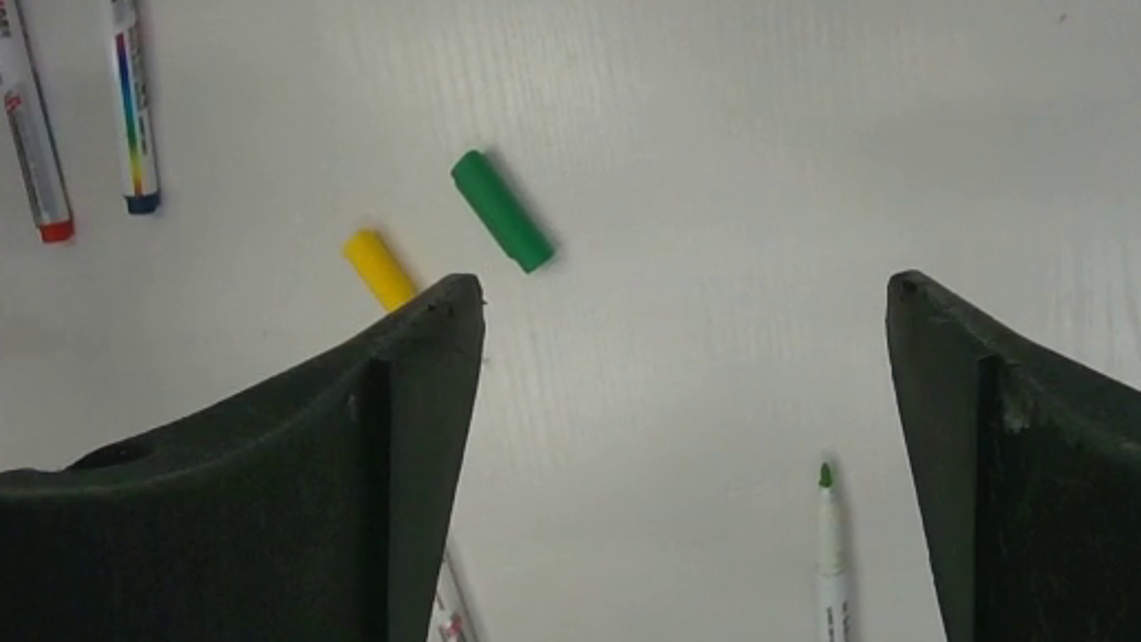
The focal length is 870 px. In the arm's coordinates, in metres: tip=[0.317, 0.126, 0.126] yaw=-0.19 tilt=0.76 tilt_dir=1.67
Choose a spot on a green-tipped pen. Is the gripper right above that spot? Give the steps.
Green-tipped pen: at (830, 587)
Going straight down, the gripper lands at: (785, 189)
Error right in the picture: about 0.015 m
Error up in the picture: about -0.127 m
Picture right, in the arm's axes = (cos(yaw), sin(yaw)) = (cos(-0.19), sin(-0.19)) = (0.982, -0.189)
Picture up, in the arm's axes = (-sin(yaw), cos(yaw)) = (0.189, 0.982)
Move = error right * picture right + error up * picture up = 0.015 * (0.982, -0.189) + (-0.127) * (0.189, 0.982) = (-0.009, -0.128) m
Goal = tip + move = (0.317, 0.126) + (-0.009, -0.128) = (0.308, -0.002) m
Distance to move = sqrt((-0.009)^2 + (-0.128)^2) = 0.128 m
Lined up (within 0.02 m)? 0.128 >= 0.02, so no
